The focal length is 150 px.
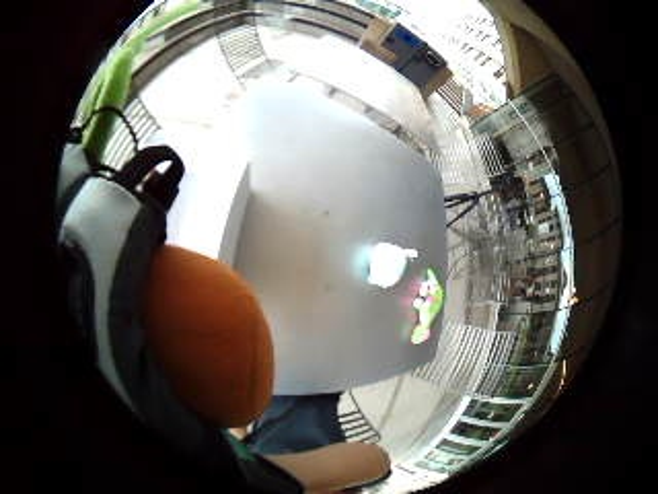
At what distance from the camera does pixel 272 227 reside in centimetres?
38.7

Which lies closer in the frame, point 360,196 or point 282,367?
point 282,367

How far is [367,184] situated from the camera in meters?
0.51

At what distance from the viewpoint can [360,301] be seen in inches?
17.72

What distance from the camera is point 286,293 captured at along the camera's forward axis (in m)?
0.38

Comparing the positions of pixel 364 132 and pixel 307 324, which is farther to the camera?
pixel 364 132

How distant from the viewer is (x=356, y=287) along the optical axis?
0.45 metres

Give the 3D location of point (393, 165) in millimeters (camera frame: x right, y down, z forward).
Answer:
(243, -295, 575)

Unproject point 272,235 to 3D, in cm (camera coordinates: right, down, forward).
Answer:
(-15.9, -0.5, 38.4)

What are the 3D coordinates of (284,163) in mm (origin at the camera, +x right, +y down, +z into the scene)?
(-145, -217, 416)

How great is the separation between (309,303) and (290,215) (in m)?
0.24

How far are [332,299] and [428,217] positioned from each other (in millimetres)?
528

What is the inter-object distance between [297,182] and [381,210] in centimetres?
29.3

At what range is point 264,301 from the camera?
35.4cm

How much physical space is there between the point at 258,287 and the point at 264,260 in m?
0.07

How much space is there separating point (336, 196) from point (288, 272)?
0.26 meters

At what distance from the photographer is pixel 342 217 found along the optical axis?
1.519ft

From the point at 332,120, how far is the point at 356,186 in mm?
282

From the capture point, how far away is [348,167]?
0.49 metres

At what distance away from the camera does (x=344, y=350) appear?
411 millimetres

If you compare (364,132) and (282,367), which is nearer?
(282,367)
